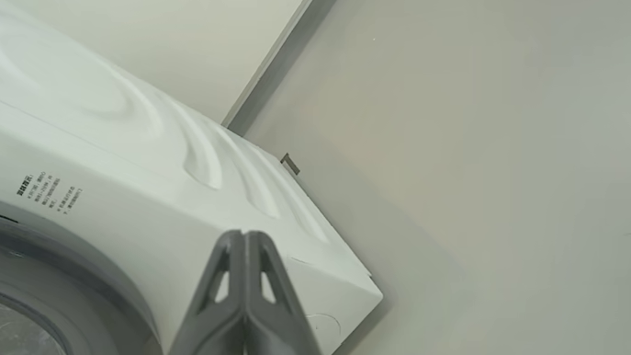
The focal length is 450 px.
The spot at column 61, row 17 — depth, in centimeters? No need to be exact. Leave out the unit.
77

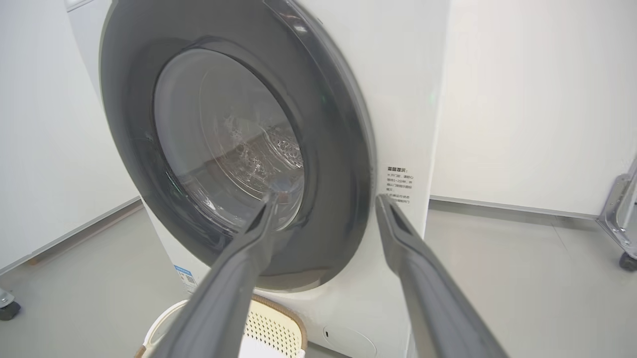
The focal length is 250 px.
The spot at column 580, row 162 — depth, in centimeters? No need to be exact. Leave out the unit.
69

